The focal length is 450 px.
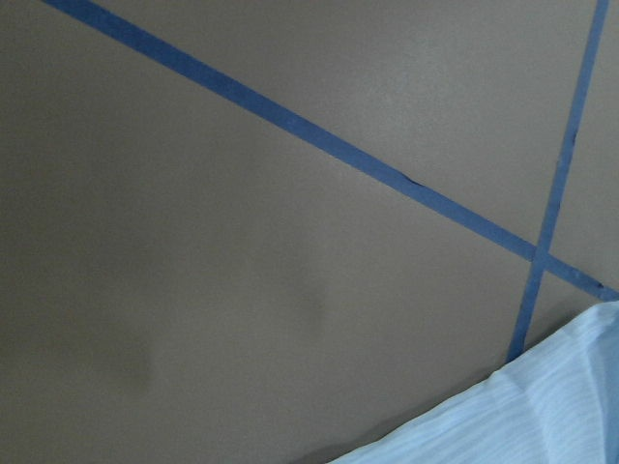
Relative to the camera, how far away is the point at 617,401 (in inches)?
9.93

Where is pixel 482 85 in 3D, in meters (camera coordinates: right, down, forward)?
(0.096, -0.083, 0.251)

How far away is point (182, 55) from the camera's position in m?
0.195

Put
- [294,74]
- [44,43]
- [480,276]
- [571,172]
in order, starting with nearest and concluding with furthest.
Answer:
[44,43] → [294,74] → [480,276] → [571,172]

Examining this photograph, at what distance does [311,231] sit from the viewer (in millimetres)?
208

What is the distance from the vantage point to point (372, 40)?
22.9cm

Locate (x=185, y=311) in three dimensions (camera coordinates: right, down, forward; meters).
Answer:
(-0.052, 0.032, 0.188)

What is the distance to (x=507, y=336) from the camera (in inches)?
9.52

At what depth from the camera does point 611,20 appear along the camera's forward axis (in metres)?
0.293

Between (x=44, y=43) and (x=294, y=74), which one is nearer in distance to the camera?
(x=44, y=43)

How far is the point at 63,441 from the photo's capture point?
17.0 cm

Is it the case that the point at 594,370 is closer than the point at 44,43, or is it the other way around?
the point at 44,43

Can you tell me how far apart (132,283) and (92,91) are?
79mm

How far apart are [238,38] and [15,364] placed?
16.3 centimetres

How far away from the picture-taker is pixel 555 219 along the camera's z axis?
260mm

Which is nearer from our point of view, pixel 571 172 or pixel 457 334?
pixel 457 334

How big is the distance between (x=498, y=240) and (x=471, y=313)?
4.3 cm

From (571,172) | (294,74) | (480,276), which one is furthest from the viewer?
(571,172)

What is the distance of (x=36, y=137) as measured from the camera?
0.172 meters

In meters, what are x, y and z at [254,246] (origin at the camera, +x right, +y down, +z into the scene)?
(-0.024, 0.005, 0.199)

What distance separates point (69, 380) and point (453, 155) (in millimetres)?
206

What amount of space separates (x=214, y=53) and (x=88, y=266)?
0.347 feet

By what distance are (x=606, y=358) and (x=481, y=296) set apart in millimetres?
88
